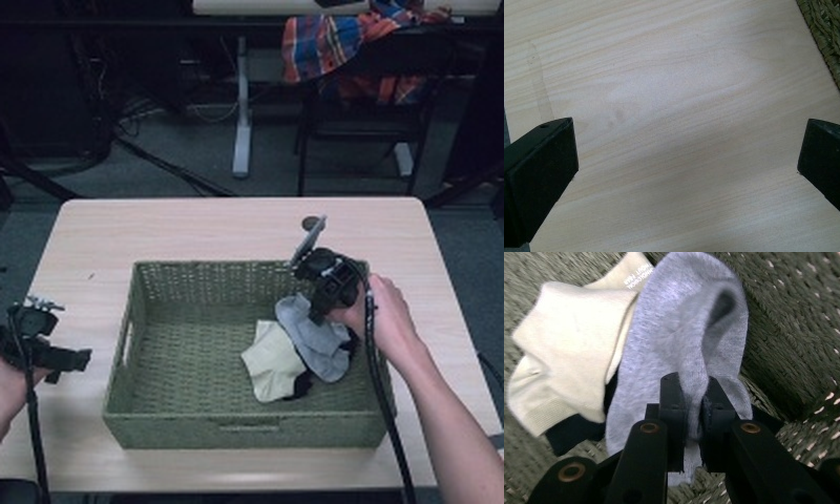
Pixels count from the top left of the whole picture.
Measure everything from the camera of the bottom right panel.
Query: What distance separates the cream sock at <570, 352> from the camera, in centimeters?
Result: Its depth is about 14.7 centimeters.
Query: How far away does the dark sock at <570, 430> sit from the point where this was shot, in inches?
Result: 6.4 inches.
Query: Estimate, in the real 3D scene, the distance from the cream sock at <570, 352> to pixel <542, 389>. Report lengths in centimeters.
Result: I get 3.4 centimeters.
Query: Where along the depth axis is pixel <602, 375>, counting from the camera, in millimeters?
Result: 141 millimeters from the camera.
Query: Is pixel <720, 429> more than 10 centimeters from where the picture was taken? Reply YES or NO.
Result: NO
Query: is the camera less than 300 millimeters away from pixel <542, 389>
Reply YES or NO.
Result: YES
